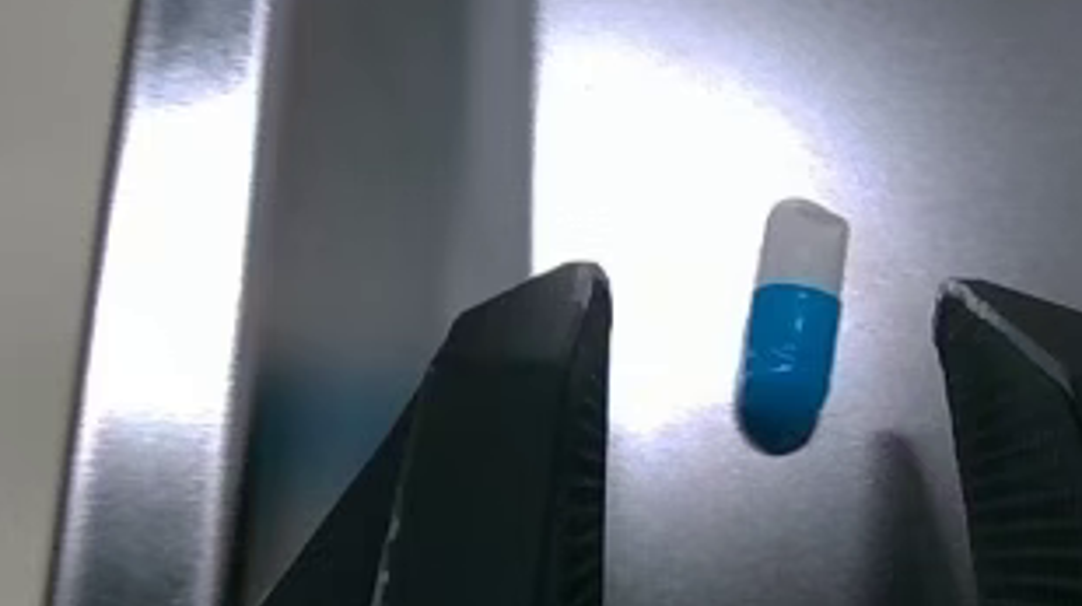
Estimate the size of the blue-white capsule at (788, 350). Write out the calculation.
Real span ≈ 2.4 cm
Edge pixels: (774, 453), (810, 204)
Span in the image = √((810 − 774)² + (453 − 204)²) = 252 px
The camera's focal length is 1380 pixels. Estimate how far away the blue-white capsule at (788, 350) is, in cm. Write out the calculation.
Distance = focal length × real span / span in the image = 1380 × 2.4 / 252 = 13.1 cm
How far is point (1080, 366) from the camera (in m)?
0.078
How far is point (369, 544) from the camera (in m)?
0.070
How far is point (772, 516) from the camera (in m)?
0.116
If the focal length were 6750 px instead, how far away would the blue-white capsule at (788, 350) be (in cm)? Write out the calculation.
Distance = focal length × real span / span in the image = 6750 × 2.4 / 252 = 64.3 cm
